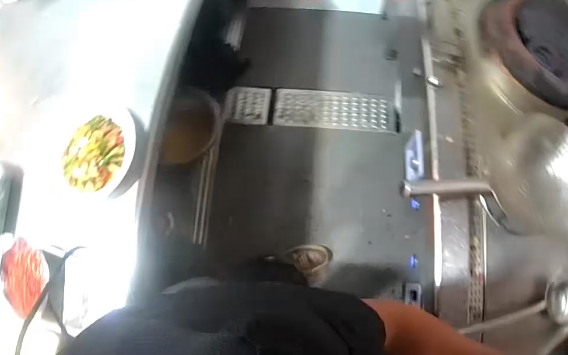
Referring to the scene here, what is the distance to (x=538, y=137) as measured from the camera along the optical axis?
692 millimetres

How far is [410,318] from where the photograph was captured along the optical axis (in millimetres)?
346

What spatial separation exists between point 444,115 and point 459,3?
1.457 ft

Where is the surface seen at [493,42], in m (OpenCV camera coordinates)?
(0.548, -0.355, 0.782)

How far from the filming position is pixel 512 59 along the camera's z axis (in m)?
0.75

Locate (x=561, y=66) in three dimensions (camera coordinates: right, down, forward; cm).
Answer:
(87.3, -34.2, 84.7)

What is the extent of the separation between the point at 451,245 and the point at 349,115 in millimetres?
1063

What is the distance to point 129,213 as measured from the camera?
2.461 feet

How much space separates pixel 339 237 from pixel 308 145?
0.43 metres

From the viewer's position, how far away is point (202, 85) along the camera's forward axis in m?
1.44

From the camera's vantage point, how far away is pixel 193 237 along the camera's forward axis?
1292 millimetres

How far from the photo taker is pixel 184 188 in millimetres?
1245

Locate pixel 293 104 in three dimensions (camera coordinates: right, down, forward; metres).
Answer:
(0.041, -0.349, 1.692)

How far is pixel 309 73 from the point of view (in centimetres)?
166.5

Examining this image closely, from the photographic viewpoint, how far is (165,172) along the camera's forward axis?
3.959 ft
